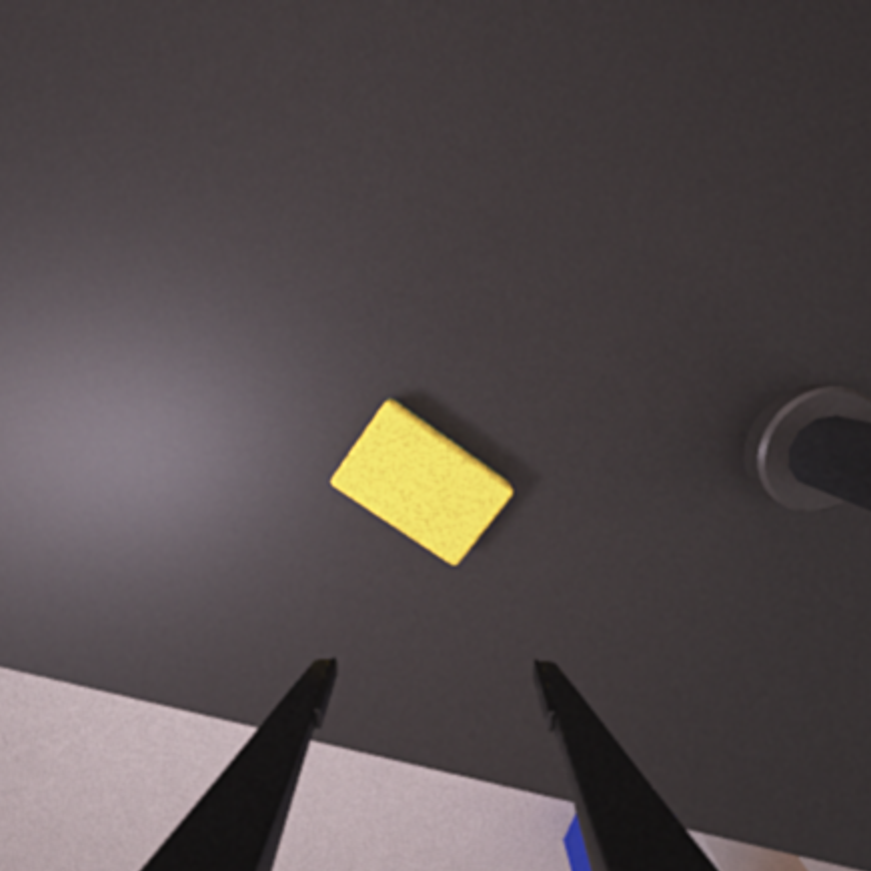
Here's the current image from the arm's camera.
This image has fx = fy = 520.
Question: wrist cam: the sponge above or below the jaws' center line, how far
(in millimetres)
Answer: up 11 mm

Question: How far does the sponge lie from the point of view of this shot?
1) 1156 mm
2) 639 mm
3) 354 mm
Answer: 3) 354 mm

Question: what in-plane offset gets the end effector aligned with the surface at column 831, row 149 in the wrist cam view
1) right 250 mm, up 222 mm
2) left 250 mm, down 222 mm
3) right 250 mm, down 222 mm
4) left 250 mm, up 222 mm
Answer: 1) right 250 mm, up 222 mm

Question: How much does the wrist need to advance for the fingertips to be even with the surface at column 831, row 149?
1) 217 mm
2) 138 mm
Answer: 1) 217 mm

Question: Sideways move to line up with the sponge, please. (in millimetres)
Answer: left 10 mm

